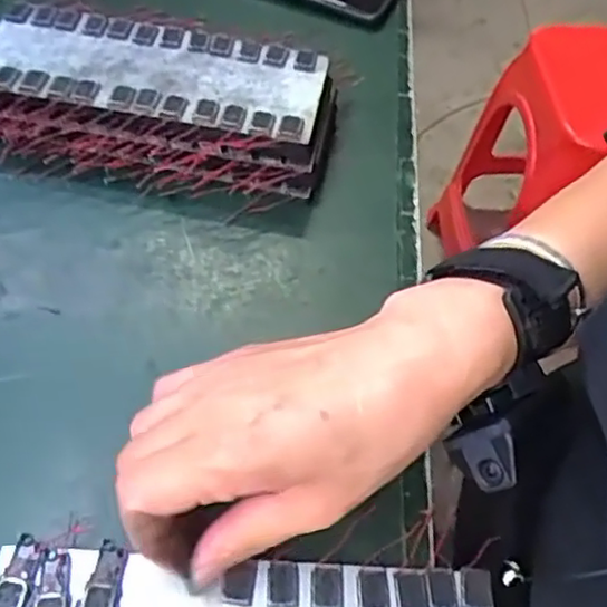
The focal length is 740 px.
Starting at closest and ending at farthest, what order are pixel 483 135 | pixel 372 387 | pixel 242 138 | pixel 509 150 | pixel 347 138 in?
pixel 372 387 < pixel 242 138 < pixel 347 138 < pixel 483 135 < pixel 509 150

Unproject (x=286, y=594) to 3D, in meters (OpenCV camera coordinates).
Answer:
(-0.007, 0.117, 0.301)

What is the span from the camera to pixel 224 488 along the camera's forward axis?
0.261 m

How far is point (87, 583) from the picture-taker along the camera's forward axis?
0.296m

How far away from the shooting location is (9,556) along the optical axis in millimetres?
300

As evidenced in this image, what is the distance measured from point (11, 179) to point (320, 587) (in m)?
0.286

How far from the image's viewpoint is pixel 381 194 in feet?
1.464

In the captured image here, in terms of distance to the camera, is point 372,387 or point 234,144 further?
point 234,144

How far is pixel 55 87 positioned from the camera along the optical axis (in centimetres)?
41.3

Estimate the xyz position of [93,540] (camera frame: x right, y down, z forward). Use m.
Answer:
(-0.087, 0.098, 0.308)

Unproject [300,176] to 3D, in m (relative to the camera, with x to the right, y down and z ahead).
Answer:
(-0.002, -0.072, 0.423)

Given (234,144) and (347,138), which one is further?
(347,138)

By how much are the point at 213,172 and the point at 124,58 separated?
0.090 m

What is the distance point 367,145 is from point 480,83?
126.5cm

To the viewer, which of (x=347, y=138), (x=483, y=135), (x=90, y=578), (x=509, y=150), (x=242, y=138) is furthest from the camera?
(x=509, y=150)

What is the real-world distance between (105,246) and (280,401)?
18.6cm

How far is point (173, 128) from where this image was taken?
41.1cm

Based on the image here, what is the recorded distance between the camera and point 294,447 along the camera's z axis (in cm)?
25.9

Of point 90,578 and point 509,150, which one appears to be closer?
point 90,578

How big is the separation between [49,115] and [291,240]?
0.154 meters

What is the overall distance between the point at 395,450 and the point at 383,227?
18.7 centimetres

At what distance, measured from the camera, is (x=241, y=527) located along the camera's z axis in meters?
0.280

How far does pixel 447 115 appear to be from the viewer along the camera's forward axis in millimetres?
1567
